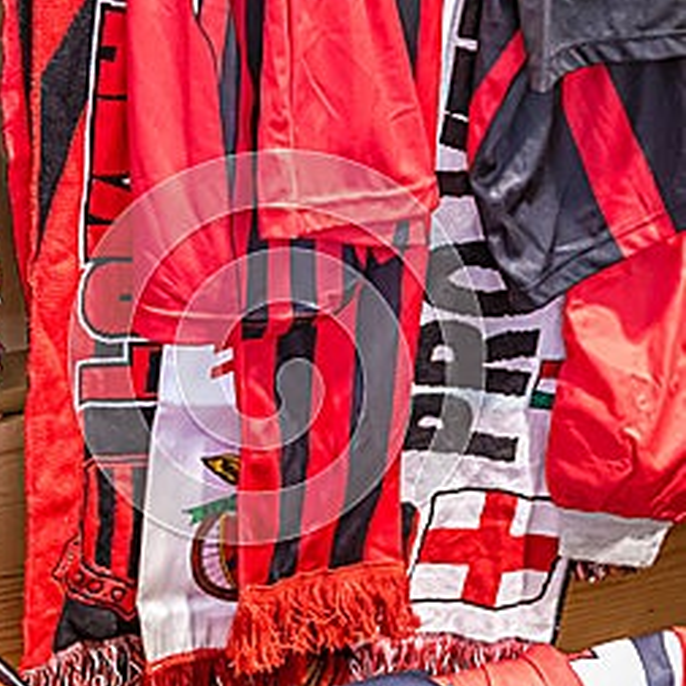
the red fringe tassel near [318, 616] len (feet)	0.6
